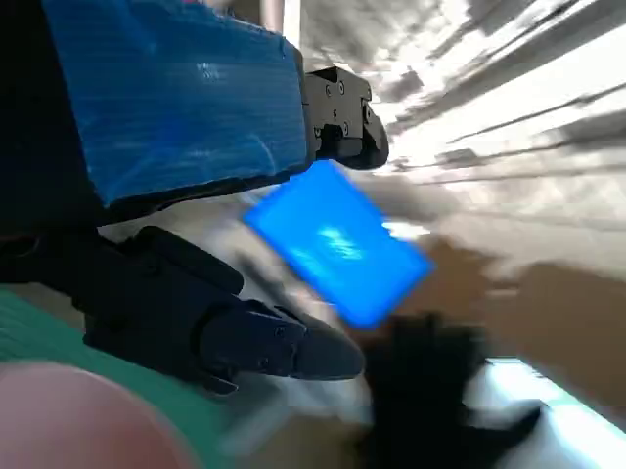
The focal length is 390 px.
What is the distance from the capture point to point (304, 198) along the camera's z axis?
1.32 m

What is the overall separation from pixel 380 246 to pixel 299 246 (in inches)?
11.56

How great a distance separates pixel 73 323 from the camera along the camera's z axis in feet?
1.51

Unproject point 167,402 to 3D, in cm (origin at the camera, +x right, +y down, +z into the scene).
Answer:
(-18.9, 21.7, 50.1)

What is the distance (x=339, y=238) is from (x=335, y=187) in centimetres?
18.3

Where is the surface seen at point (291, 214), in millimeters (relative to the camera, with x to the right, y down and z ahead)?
(-68, -78, 1322)

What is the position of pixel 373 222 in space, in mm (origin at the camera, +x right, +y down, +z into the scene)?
(221, -53, 1384)

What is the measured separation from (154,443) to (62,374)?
0.315ft

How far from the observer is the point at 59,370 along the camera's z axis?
0.26m

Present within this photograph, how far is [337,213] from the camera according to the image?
1.35 m

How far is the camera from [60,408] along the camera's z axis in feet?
0.87

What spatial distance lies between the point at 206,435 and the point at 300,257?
2.824ft

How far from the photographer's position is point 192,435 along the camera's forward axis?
49.1 centimetres

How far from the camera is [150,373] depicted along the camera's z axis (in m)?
0.52

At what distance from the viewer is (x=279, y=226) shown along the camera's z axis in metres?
1.32

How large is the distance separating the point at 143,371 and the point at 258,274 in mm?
811

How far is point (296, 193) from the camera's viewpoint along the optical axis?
1.31 m
